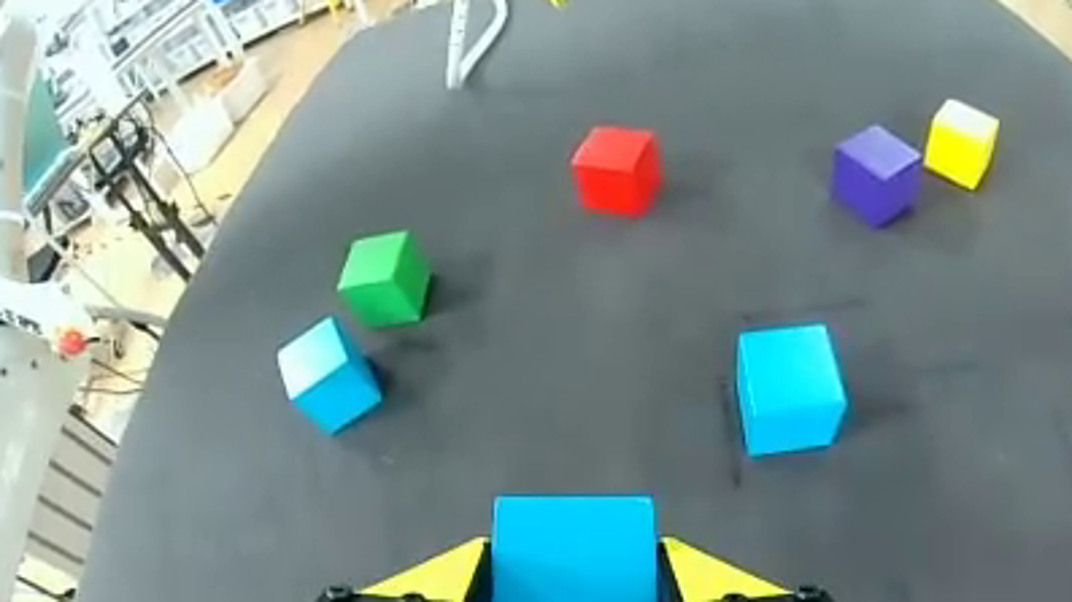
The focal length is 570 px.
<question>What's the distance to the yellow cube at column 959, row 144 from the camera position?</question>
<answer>22.5 centimeters.</answer>
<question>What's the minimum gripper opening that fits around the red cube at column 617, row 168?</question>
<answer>3.9 centimeters.</answer>
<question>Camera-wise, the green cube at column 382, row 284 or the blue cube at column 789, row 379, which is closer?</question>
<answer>The blue cube.</answer>
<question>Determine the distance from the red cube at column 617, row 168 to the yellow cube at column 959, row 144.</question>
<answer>17.0 centimeters.</answer>
